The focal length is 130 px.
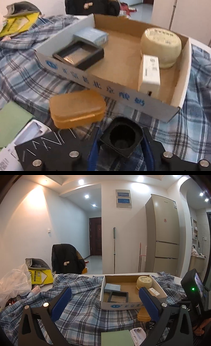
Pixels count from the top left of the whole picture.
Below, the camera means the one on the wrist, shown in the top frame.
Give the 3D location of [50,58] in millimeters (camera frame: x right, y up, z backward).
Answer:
(-84, 42, -180)

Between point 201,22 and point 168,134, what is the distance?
1.466m

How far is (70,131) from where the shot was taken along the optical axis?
4.77 inches

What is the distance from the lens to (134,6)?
126.84 inches

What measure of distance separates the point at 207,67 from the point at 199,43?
0.514 ft

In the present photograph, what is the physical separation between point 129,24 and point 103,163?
0.275 meters

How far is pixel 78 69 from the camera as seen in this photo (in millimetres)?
157

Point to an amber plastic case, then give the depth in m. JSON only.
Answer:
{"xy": [76, 109], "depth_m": 0.126}

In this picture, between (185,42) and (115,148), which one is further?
(185,42)

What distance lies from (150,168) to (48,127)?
0.126m

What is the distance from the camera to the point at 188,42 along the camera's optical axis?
19.4 cm

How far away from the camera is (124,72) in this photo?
0.666ft

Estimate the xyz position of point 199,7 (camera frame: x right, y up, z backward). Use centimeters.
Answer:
(94.4, 87.6, -85.9)

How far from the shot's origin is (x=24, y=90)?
0.623 ft

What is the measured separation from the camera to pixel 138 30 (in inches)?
10.34

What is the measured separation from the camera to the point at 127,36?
0.279m

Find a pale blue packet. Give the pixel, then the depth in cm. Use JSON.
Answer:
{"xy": [91, 36], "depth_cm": 24.9}

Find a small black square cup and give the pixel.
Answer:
(122,139)

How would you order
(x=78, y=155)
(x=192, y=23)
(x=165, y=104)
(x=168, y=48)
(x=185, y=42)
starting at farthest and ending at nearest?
(x=192, y=23), (x=185, y=42), (x=168, y=48), (x=165, y=104), (x=78, y=155)

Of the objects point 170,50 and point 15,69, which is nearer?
point 170,50

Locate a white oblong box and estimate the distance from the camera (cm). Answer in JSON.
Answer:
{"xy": [149, 74], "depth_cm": 13.5}

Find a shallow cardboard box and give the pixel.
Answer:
[181,84]

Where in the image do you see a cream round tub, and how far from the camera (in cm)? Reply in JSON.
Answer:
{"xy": [161, 47], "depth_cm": 17.4}
